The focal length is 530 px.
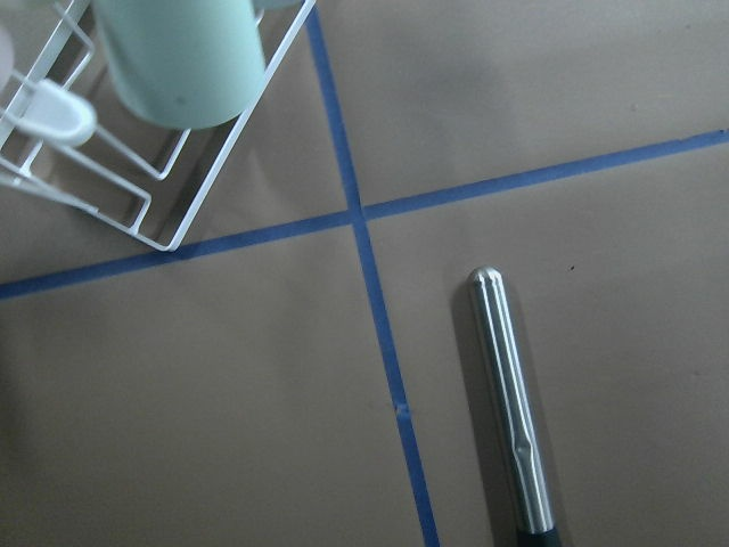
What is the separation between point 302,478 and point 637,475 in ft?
0.750

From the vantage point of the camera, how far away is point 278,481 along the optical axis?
1.141ft

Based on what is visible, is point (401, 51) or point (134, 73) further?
point (401, 51)

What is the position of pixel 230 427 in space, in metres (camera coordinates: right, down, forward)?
(-0.088, 0.099, 0.346)

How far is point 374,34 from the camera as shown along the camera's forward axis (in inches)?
14.03

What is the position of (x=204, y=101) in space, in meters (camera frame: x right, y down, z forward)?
(-0.075, -0.081, 0.247)

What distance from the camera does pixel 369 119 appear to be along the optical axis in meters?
0.355

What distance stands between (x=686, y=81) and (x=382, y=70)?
214 mm

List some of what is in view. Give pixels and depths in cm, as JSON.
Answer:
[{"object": "steel muddler", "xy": [513, 399], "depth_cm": 35.0}]

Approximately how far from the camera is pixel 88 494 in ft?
1.115

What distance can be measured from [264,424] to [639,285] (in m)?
0.271

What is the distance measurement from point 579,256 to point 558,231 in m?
0.022

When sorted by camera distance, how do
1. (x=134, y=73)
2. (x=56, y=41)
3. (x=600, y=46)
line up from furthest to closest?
(x=600, y=46) > (x=56, y=41) > (x=134, y=73)

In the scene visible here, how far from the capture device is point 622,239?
36.5cm

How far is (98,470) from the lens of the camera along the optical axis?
341 millimetres

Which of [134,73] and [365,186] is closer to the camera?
[134,73]

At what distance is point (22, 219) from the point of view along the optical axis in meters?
0.340

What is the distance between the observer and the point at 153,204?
13.52 inches
